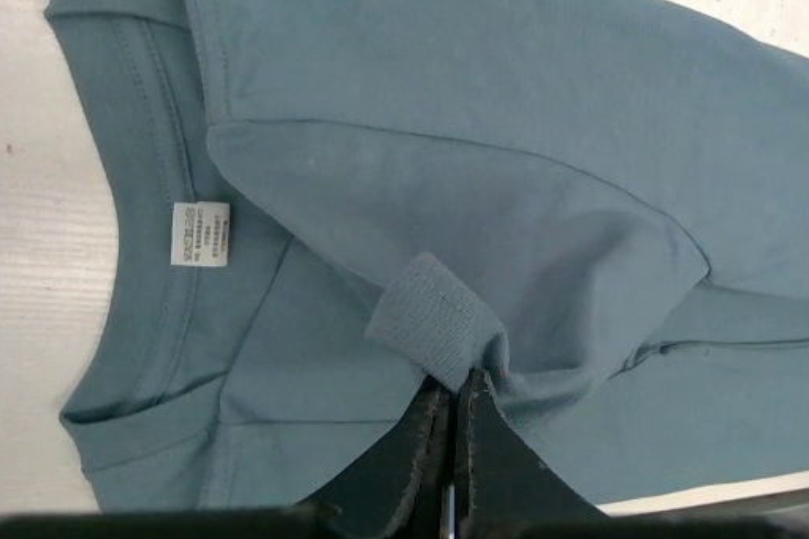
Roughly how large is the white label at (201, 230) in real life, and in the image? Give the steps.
True size: about 2.5 cm
Opposite edges: (201, 202), (201, 267)
Size in pixels = 267 - 202 = 65 px
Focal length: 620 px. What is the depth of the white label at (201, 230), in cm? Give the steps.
Distance from the camera = focal length * true size / size in pixels = 620 * 2.5 / 65 = 23.8 cm
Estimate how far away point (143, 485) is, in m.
0.253
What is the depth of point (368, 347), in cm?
28.2
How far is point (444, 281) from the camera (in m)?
0.138
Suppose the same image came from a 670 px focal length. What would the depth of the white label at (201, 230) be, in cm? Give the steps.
Distance from the camera = focal length * true size / size in pixels = 670 * 2.5 / 65 = 25.8 cm
